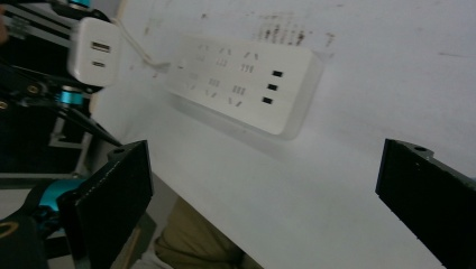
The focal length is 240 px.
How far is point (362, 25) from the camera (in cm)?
22.5
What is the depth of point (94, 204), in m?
0.064
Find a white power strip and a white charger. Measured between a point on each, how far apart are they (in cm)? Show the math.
White power strip: pixel (252, 80), depth ≈ 25.9 cm
White charger: pixel (93, 58), depth ≈ 17.6 cm
Gap in the image plane ≈ 12.0 cm
Depth gap = 25.9 − 17.6 = 8.3 cm
Straight-line distance = √(gap in the image plane² + depth gap²) = √(12.0² + 8.3²) = 14.6 cm
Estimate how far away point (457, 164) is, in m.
0.171
